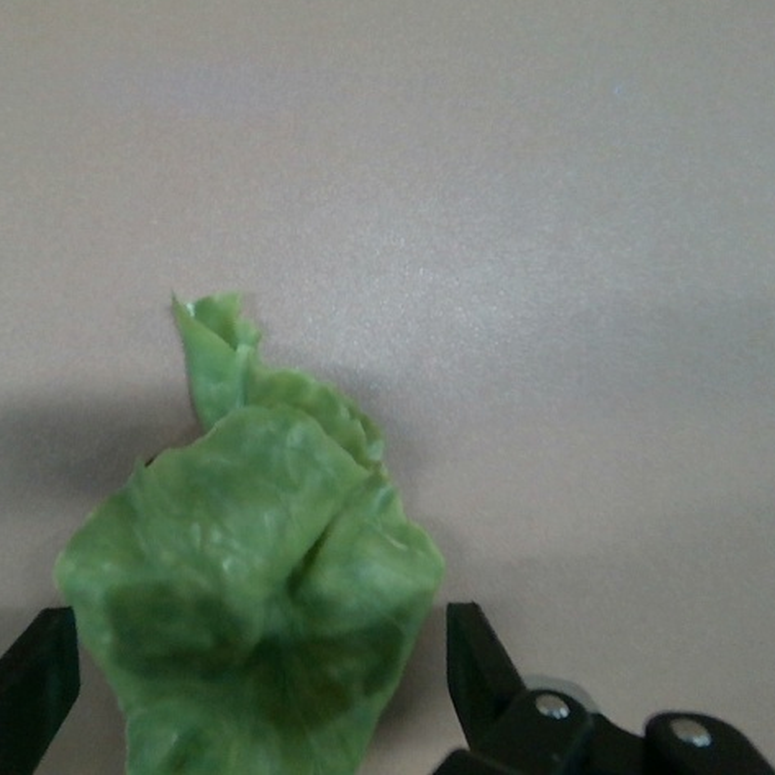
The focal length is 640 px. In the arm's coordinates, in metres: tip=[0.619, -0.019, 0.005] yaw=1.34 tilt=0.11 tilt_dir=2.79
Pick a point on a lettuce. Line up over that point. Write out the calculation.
Lettuce: at (248, 587)
Where the gripper would land: (263, 615)
Offset right in the image ≈ -0.003 m
Offset up in the image ≈ 0.013 m
Image right, in the arm's axes = (cos(yaw), sin(yaw)) = (cos(1.34), sin(1.34)) = (0.229, 0.973)
Image up, in the arm's axes = (-sin(yaw), cos(yaw)) = (-0.973, 0.229)
Move = offset right * image right + offset up * image up = -0.003 * (0.229, 0.973) + 0.013 * (-0.973, 0.229) = (-0.013, 0.000) m
Goal = tip + move = (0.619, -0.019) + (-0.013, 0.000) = (0.606, -0.019) m
Distance to move = sqrt((-0.013)^2 + 0.000^2) = 0.013 m
Lined up already (within 0.02 m)? 0.013 < 0.02, so yes
